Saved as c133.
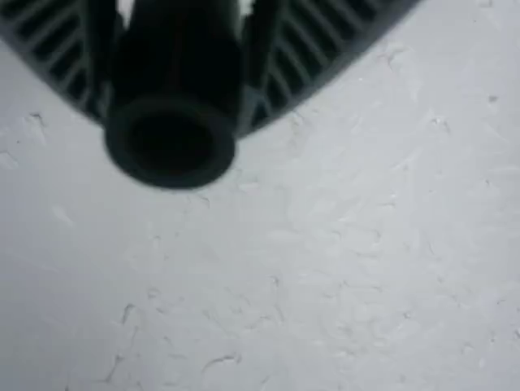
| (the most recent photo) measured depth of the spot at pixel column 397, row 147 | 215 mm |
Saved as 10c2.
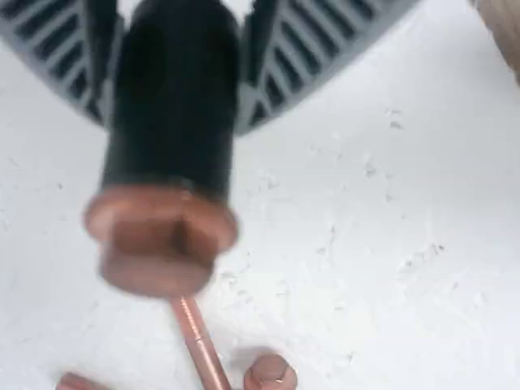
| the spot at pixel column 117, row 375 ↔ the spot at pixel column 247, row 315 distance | 81 mm |
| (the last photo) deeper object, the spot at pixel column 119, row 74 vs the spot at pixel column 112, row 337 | the spot at pixel column 112, row 337 |
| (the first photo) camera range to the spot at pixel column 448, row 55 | 207 mm |
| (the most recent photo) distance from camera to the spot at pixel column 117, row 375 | 212 mm |
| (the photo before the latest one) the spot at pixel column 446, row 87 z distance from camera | 207 mm |
